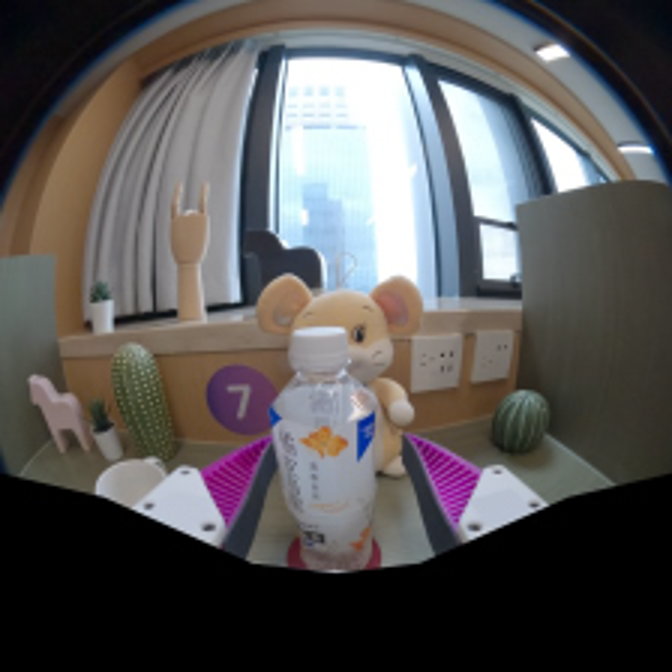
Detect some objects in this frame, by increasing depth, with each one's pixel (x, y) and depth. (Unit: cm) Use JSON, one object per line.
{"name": "clear plastic bottle", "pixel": [322, 424], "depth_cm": 12.4}
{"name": "green cactus", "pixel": [139, 394], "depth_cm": 27.5}
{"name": "round green cactus", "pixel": [520, 424], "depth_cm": 28.2}
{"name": "plush mouse toy", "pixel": [394, 307], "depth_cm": 29.6}
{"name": "purple round sign", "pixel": [241, 397], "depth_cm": 37.4}
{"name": "white power socket", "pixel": [433, 358], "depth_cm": 38.9}
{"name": "white power socket", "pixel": [493, 349], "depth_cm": 39.5}
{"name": "wooden hand model", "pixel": [190, 229], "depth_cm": 41.0}

